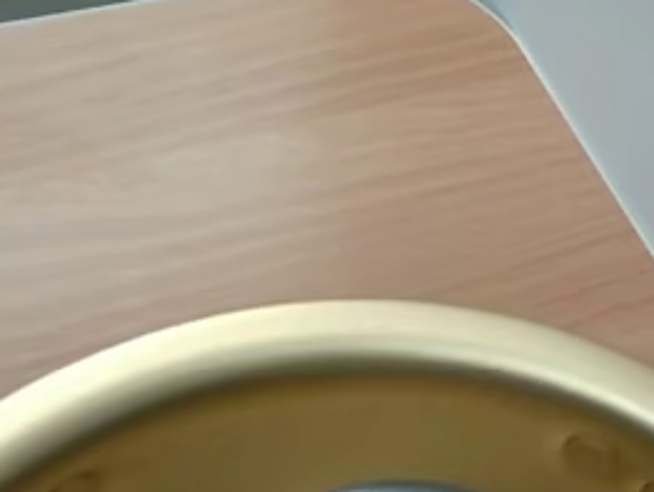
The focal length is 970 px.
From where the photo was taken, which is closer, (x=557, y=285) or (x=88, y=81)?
(x=557, y=285)

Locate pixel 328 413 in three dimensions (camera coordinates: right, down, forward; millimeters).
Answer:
(0, 25, 145)

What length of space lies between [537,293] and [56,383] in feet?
0.432

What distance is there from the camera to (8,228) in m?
0.249

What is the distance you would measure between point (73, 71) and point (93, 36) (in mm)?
14

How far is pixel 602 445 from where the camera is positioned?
0.134 meters

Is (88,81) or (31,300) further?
(88,81)

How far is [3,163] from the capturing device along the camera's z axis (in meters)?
0.261

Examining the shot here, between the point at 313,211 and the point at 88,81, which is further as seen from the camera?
the point at 88,81

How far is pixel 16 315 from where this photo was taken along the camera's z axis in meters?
0.234

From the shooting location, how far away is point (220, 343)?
14.1 centimetres

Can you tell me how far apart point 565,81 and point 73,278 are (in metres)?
0.139

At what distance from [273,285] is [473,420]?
105 millimetres

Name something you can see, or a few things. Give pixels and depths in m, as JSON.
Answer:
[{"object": "open gold pot", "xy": [453, 343], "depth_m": 0.137}]

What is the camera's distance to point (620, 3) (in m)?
0.232

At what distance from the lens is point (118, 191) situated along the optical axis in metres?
0.256

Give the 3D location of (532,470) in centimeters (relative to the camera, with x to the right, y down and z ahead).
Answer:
(3.2, 3.5, 14.4)

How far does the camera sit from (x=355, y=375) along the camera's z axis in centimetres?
13.9
